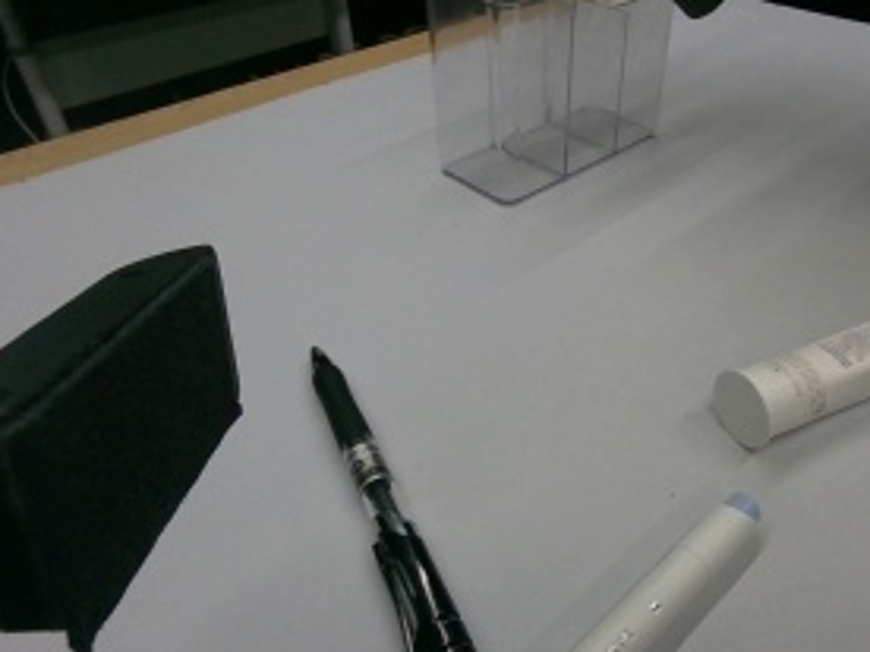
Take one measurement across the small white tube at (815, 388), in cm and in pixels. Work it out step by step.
Real span ≈ 2.1 cm
Endpoints: (802, 352), (824, 414)
Apparent span = √((824 - 802)² + (414 - 352)²) = 66 px
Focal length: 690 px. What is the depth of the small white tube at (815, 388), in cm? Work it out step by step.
Distance from the camera = focal length · real span / apparent span = 690 · 2.1 / 66 = 22.0 cm
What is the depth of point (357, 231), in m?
0.347
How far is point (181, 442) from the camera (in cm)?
7.6
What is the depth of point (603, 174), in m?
0.393
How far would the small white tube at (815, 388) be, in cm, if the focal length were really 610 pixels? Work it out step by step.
Distance from the camera = focal length · real span / apparent span = 610 · 2.1 / 66 = 19.4 cm
